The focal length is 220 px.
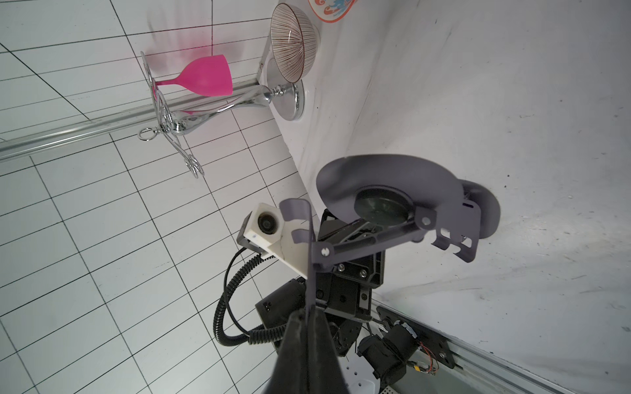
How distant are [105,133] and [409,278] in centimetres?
85.8

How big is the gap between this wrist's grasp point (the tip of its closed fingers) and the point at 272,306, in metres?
0.188

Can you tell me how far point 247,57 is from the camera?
63.6cm

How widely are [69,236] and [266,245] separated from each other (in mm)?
649

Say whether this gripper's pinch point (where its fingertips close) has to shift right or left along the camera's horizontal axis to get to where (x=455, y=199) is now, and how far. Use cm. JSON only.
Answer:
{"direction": "right", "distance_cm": 9.7}

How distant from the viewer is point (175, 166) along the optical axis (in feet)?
2.203

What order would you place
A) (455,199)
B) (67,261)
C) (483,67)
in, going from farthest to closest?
(67,261)
(483,67)
(455,199)

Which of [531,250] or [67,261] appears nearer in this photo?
[531,250]

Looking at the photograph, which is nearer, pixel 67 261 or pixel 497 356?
pixel 497 356

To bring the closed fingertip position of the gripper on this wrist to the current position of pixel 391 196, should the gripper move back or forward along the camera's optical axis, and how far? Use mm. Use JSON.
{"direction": "forward", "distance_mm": 53}

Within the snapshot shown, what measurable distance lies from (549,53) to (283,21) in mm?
389

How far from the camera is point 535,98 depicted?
0.209 meters

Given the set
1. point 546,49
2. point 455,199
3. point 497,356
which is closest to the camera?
point 455,199

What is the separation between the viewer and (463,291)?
368mm

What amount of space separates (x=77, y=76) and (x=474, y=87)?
0.700 meters

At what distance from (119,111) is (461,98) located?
0.798 m

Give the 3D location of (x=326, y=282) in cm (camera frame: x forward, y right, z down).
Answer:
(21.6, 1.9, 7.8)

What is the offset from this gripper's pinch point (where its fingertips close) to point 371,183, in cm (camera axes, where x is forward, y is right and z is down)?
(5.4, 4.3, -5.9)

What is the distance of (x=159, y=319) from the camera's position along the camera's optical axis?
60.3 cm

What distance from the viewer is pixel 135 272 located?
1.965 ft

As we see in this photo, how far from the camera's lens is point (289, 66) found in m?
0.458

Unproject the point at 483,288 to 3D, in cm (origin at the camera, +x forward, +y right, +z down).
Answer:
(33.4, 26.9, 12.9)

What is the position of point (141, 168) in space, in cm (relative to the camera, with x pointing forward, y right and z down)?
(63.9, -47.7, -7.7)

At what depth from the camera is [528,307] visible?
0.290 m

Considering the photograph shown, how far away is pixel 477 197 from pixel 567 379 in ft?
0.816

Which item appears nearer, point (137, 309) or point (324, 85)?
point (324, 85)

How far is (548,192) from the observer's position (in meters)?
0.228
